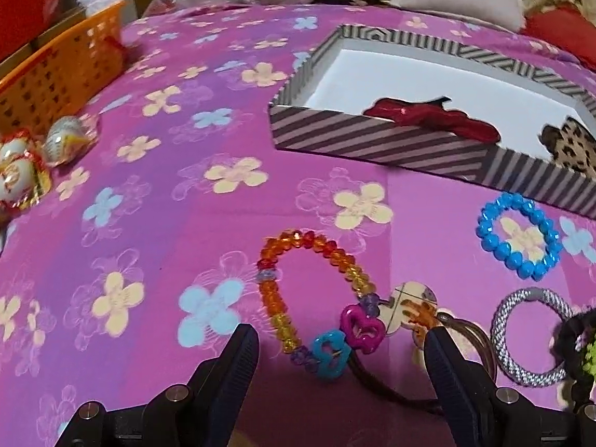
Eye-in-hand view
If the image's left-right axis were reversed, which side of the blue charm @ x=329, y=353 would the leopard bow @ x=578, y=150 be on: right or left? Left.
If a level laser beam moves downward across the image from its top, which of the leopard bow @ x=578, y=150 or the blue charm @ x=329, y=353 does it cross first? The leopard bow.
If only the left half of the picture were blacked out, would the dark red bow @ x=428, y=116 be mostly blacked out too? No.
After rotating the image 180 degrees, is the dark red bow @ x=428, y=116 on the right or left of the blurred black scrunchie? Right.
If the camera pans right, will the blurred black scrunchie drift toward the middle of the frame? Yes.
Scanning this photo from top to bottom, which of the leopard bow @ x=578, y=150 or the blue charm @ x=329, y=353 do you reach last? The blue charm.
